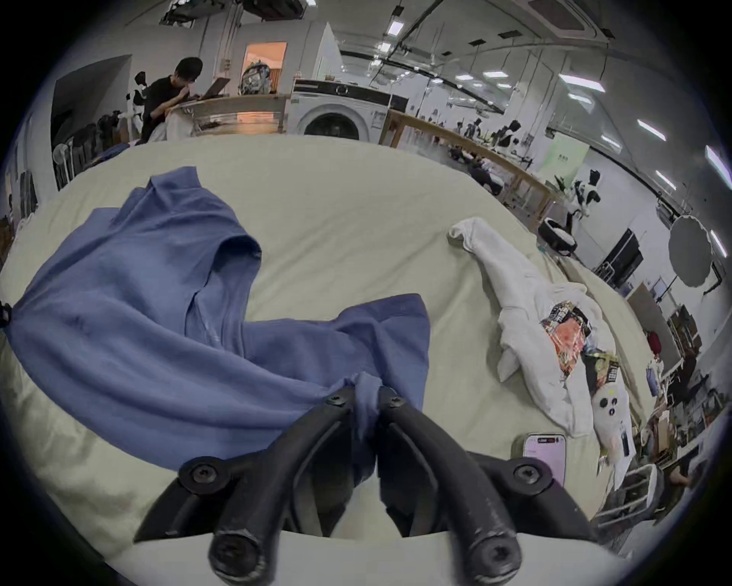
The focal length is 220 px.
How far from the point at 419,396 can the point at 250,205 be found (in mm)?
314

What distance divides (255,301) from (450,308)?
19.4 centimetres

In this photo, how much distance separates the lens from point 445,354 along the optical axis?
187mm

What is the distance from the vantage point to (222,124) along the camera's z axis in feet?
3.833

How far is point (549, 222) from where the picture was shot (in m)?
2.600

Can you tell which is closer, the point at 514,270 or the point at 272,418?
the point at 272,418

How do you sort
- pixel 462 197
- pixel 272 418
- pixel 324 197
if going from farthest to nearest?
pixel 462 197 > pixel 324 197 > pixel 272 418

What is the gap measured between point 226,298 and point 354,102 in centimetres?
136.1

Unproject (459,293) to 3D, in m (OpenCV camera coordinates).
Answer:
(0.112, 0.000, 0.244)

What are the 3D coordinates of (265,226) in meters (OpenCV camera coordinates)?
(-0.127, -0.085, 0.249)

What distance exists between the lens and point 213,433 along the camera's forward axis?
8.5 cm

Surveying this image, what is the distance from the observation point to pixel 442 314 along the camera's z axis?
0.217 meters

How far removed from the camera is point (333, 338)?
142mm

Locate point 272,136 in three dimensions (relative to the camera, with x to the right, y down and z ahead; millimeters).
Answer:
(-328, -549, 585)

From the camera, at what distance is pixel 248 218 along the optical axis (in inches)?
9.93

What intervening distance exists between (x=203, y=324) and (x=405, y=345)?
156mm

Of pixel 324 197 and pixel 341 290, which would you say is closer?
pixel 341 290

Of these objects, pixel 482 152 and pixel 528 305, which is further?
pixel 482 152

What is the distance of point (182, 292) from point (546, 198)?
2.474m

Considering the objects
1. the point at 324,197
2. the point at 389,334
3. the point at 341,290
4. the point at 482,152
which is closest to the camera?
the point at 389,334

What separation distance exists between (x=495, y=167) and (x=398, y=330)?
471.5 cm

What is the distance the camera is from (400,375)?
130 millimetres

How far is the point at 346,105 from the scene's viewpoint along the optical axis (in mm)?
956
